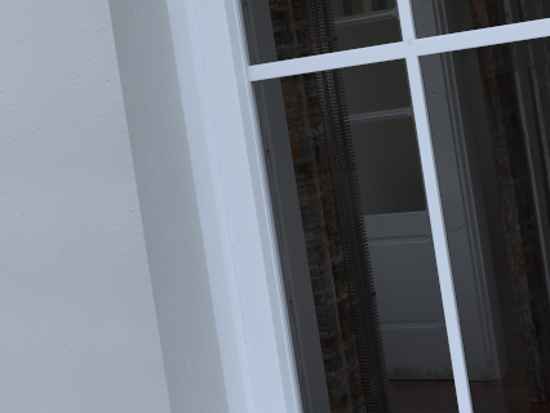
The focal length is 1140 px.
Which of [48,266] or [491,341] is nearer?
[48,266]

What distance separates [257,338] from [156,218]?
0.24 meters

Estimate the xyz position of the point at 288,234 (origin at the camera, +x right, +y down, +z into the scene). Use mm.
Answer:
(39, 76, 3247)

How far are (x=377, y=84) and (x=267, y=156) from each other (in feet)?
6.01

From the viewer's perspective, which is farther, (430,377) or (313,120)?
(430,377)

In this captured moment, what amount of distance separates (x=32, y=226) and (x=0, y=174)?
0.38ft

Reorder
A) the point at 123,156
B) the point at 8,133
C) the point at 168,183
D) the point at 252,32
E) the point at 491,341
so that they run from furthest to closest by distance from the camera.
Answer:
the point at 491,341, the point at 252,32, the point at 8,133, the point at 123,156, the point at 168,183

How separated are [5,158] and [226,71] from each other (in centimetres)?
62

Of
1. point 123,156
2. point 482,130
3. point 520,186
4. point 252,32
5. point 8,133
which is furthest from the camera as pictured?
point 482,130

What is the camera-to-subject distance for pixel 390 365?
16.8 ft

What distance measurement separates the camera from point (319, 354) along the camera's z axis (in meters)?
3.34

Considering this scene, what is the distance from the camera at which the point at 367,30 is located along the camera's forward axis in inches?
194

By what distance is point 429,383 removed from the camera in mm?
4989

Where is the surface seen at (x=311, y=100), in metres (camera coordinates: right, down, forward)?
(0.11, -0.31, 3.37)

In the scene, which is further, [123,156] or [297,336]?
[297,336]

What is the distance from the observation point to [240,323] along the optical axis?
173 centimetres

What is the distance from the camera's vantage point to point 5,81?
2087 mm

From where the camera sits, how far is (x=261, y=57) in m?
3.19

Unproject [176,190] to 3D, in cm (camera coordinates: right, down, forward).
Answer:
(-14, -2, 168)

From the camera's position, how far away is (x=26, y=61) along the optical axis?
2.05 m

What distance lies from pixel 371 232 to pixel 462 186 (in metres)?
0.50

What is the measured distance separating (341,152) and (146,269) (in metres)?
1.55

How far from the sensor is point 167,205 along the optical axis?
5.47ft
